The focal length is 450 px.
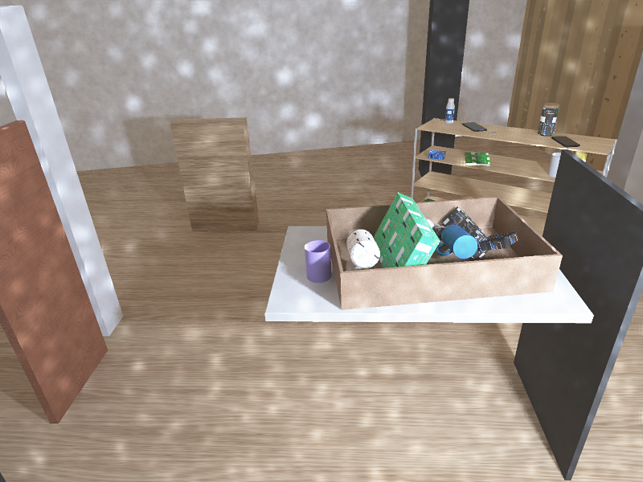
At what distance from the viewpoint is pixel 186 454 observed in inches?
64.35

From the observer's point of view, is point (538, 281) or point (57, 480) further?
point (57, 480)

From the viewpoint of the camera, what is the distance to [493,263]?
1197 mm

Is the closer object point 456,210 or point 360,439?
point 456,210

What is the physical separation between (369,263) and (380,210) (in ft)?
1.109

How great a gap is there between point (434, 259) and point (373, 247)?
0.302 meters

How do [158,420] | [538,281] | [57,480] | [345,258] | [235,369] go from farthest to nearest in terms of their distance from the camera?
[235,369] → [158,420] → [57,480] → [345,258] → [538,281]

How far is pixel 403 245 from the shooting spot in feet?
4.188

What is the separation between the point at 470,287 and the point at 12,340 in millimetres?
1537

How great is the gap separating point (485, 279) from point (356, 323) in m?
1.094

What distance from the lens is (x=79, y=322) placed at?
6.285 feet

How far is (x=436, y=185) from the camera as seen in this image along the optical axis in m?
2.502

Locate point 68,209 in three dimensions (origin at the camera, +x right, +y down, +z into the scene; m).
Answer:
(-1.076, -0.135, 1.910)

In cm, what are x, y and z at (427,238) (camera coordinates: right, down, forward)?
(28.0, -0.7, 119.1)

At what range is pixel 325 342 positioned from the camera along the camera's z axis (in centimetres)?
212.2

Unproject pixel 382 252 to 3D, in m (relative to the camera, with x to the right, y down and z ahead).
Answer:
(0.191, 0.036, 1.393)

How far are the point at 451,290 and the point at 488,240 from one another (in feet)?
0.779

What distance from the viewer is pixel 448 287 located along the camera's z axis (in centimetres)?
122.5

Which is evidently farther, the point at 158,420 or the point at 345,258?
the point at 158,420

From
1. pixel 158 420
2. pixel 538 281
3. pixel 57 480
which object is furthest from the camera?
pixel 158 420

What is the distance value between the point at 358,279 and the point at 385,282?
7.6 centimetres

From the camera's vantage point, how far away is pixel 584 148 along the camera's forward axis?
6.520 ft

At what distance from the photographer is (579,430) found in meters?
1.389
